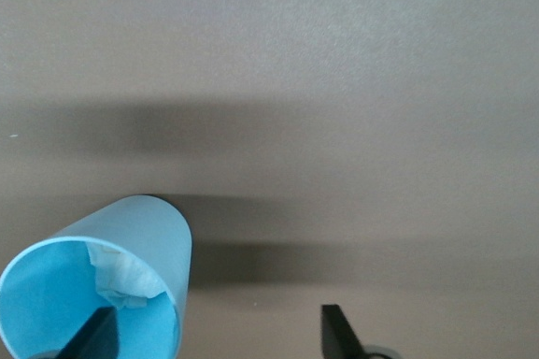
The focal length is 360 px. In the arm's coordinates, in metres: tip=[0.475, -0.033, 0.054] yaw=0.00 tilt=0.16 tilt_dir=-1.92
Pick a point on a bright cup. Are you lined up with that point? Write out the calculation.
Bright cup: at (46, 294)
Where the gripper would land: (231, 248)
Offset right in the image ≈ -0.088 m
Offset up in the image ≈ 0.000 m
Image right, in the arm's axes = (cos(yaw), sin(yaw)) = (cos(0.00), sin(0.00)) = (1.000, 0.000)
Image up, in the arm's axes = (-sin(yaw), cos(yaw)) = (0.000, 1.000)
Move = offset right × image right + offset up × image up = -0.088 × (1.000, 0.000) + 0.000 × (0.000, 1.000) = (-0.088, 0.000) m
Target = tip + move = (0.475, -0.033) + (-0.088, 0.000) = (0.387, -0.033) m
Distance to move = √((-0.088)² + 0.000²) = 0.088 m
Lined up (within 0.02 m)? 0.088 ≥ 0.02, so no
